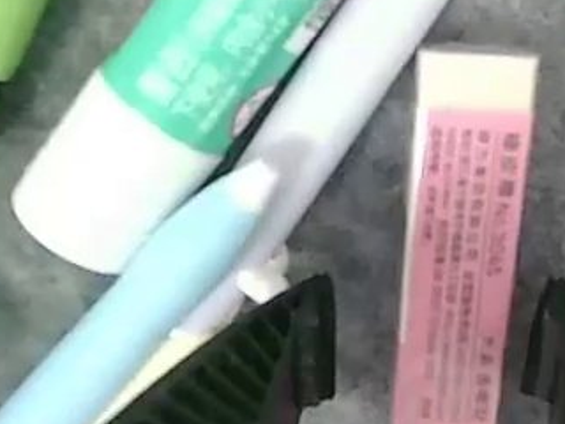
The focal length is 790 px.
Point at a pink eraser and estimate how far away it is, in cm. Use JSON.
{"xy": [475, 94], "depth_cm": 11.0}
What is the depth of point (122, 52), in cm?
10.6
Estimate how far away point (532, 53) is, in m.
0.116
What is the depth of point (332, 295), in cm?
12.7
